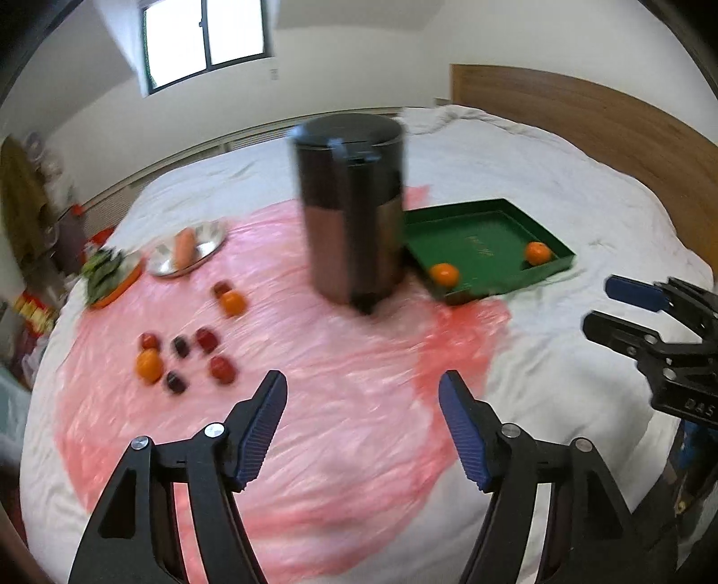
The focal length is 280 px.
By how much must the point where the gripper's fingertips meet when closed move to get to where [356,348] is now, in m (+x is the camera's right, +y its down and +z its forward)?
(-0.004, 0.014, 0.169)

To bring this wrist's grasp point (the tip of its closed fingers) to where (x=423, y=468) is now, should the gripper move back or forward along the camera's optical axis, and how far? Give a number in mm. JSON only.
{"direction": "forward", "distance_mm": 58}

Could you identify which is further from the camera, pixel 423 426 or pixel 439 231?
pixel 439 231

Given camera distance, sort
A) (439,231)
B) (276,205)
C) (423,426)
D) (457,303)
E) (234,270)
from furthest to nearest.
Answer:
(276,205) → (439,231) → (234,270) → (457,303) → (423,426)

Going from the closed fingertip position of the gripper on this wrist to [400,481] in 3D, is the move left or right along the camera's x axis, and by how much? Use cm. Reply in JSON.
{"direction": "right", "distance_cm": 3.2}

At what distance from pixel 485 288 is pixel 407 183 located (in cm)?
41.2

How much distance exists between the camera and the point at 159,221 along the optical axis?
619 mm

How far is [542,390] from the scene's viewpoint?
0.224 meters

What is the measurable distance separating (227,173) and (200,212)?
34.9 cm

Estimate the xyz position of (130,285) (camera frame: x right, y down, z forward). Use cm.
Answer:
(-47.1, -3.6, 41.9)

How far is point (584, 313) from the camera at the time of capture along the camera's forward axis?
0.988 ft

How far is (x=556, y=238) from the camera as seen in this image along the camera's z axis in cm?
41.0

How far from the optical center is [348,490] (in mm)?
180

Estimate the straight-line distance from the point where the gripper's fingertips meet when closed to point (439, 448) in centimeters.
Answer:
12.8

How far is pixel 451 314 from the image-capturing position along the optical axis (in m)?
0.319

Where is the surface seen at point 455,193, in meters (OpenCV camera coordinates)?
(0.226, -0.260, 0.590)

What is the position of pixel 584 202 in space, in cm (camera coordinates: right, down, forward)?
(63.1, -28.3, 54.3)

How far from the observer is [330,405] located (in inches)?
9.66

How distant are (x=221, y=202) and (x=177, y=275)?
0.323 metres

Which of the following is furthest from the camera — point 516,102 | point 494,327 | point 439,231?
point 516,102

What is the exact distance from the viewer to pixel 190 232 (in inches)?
19.41

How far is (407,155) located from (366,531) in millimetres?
956

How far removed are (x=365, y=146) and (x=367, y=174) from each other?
0.034 meters

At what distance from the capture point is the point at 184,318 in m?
0.350

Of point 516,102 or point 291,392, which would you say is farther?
point 516,102

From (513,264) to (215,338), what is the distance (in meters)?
0.459

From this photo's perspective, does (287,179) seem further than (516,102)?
No
